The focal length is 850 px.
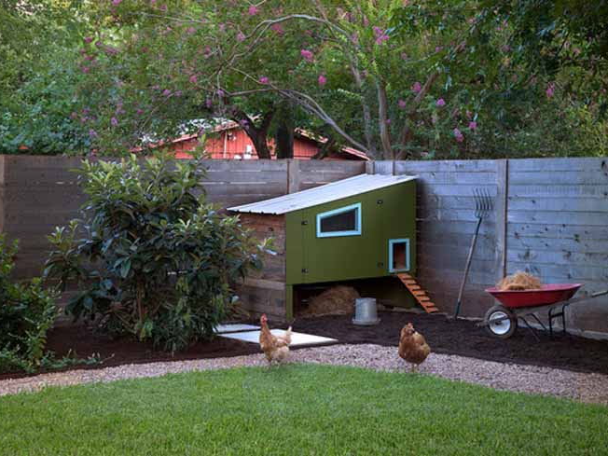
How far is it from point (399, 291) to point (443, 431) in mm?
5883

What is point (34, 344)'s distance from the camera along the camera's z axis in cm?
697

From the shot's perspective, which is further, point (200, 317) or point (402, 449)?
point (200, 317)

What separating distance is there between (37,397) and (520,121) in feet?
28.7

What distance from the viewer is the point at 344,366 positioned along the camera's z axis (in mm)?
6845

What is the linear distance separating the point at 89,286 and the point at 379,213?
3.63 metres

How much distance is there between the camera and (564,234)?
8.79m

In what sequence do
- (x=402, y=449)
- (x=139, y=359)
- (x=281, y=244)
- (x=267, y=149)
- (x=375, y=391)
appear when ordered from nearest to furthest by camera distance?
(x=402, y=449), (x=375, y=391), (x=139, y=359), (x=281, y=244), (x=267, y=149)

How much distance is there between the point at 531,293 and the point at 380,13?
5948 mm

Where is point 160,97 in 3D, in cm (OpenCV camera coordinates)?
(-219, -200, 1300)

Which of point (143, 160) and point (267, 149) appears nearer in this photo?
point (143, 160)

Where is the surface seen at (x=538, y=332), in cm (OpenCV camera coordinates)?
(241, 108, 863)

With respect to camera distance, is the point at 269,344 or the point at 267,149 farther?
the point at 267,149

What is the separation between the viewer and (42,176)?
8.71 metres

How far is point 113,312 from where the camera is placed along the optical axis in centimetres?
809

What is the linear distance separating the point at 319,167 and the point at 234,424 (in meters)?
6.24

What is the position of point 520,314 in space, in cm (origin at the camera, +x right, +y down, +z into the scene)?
(212, 85, 819)

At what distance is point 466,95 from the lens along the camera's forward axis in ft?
29.7

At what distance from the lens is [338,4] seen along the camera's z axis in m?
13.7

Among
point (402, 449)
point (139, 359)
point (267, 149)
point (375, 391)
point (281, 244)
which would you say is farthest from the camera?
point (267, 149)

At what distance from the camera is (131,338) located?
8119 mm

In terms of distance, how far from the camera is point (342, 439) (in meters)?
4.74

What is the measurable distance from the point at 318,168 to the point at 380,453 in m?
6.73
